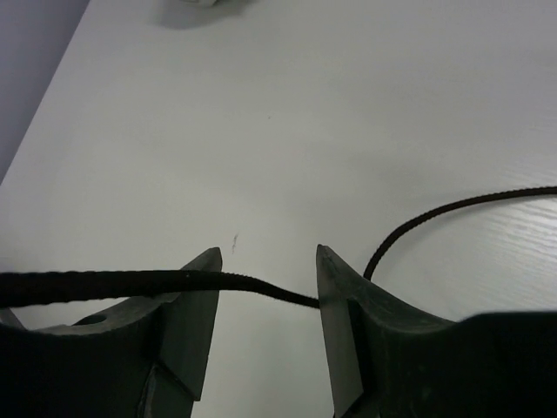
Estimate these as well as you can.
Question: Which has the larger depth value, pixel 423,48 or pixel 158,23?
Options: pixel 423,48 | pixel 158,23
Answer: pixel 158,23

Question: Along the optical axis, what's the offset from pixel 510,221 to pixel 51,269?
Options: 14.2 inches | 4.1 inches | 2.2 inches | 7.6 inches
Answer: 7.6 inches

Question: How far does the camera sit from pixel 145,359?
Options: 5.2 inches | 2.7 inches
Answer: 2.7 inches

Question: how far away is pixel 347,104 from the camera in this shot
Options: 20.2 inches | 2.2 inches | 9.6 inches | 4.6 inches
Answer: 9.6 inches

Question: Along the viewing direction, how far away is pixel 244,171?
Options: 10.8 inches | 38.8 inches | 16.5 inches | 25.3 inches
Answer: 10.8 inches

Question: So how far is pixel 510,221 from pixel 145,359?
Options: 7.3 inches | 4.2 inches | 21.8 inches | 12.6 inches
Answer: 7.3 inches

